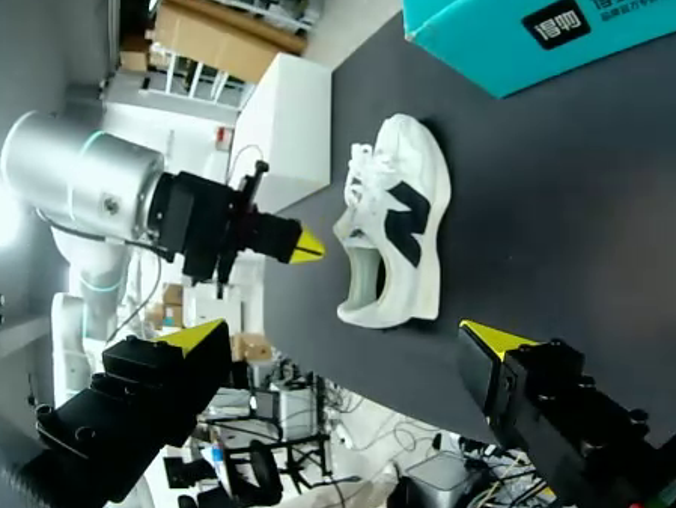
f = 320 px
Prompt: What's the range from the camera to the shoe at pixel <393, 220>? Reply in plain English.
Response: The shoe at pixel <393, 220> has a depth from the camera of 36.9 cm.

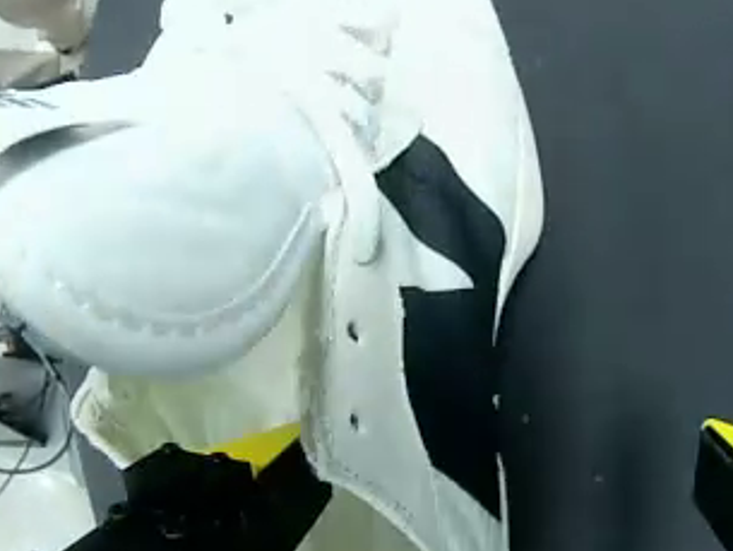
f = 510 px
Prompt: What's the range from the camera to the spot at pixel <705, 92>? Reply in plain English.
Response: The spot at pixel <705, 92> has a depth from the camera of 15.8 cm.

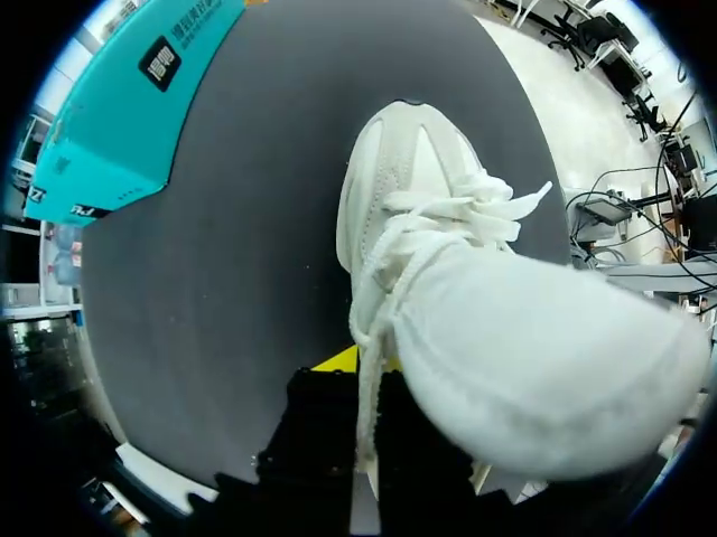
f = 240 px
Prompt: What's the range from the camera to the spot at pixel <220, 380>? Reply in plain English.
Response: The spot at pixel <220, 380> has a depth from the camera of 16.4 cm.

